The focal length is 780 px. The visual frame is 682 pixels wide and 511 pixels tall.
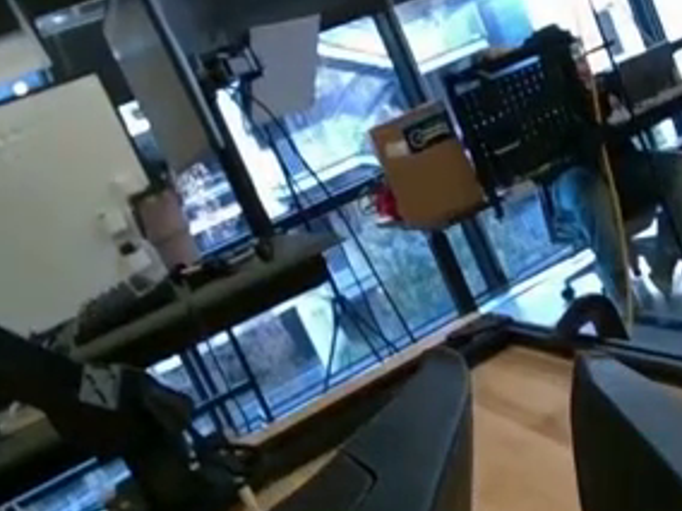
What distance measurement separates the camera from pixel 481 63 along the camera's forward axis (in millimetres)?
2417

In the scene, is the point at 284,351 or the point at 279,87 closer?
the point at 279,87

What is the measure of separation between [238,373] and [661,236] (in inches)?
80.31

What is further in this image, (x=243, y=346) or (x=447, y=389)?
(x=243, y=346)

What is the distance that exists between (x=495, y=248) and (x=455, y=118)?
5.429 feet

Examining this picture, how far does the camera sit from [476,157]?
2449 millimetres

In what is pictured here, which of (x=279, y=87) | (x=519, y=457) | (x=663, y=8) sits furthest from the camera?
(x=663, y=8)

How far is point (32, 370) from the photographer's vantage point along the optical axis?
0.655 metres

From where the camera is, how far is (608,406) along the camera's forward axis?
8.3cm

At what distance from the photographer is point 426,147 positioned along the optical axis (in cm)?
251.7

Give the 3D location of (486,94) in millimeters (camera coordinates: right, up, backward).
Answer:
(465, 509, -2432)

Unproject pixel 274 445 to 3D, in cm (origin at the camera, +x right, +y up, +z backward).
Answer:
(-6.3, -19.1, -80.7)

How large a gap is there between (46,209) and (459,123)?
5.397ft

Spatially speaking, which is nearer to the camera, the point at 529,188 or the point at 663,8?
the point at 529,188

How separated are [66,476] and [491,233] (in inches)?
122.21

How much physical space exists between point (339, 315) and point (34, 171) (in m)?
1.454

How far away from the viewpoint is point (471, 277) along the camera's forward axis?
399.1 cm

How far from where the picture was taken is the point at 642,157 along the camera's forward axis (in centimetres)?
289.0

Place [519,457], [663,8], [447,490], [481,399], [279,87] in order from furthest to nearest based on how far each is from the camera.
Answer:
[663,8] → [279,87] → [481,399] → [519,457] → [447,490]

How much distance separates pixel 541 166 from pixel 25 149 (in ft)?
6.347

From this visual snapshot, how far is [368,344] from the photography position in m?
3.793

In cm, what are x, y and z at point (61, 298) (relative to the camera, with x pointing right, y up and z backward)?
(-103.5, -16.3, -313.0)

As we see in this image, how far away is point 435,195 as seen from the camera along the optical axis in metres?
2.542
